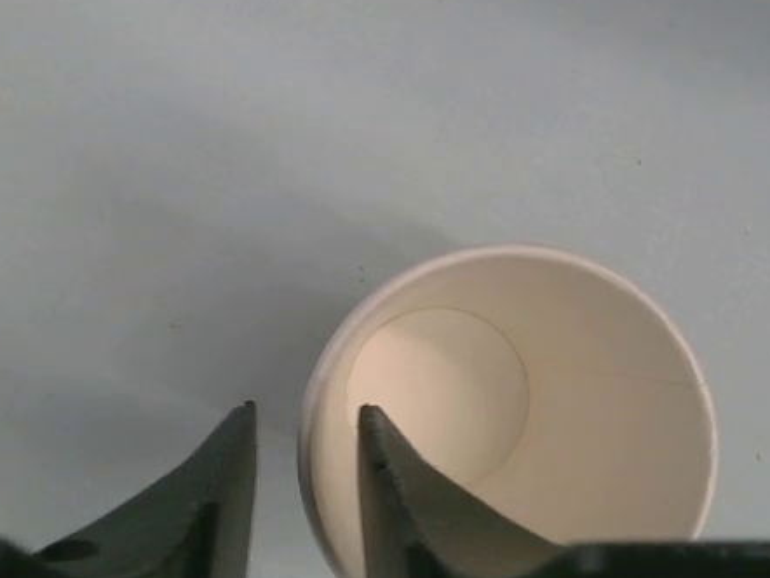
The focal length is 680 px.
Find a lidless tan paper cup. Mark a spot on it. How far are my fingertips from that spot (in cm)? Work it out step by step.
Where the fingertips would meet: at (304, 424), depth ≈ 14.9 cm
Lidless tan paper cup: at (528, 371), depth ≈ 22.4 cm
Forward = object depth - fingertip depth = 22.4 - 14.9 = 7.5 cm
Right of the fingertips ≈ 7.3 cm
Down from the fingertips ≈ -0.8 cm
Straight-line distance = √(forward² + right² + down²) = √(7.5² + 7.3² + (-0.8)²) = 10.5 cm
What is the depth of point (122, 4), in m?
0.223
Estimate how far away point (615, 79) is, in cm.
22.5
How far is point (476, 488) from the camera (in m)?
0.230
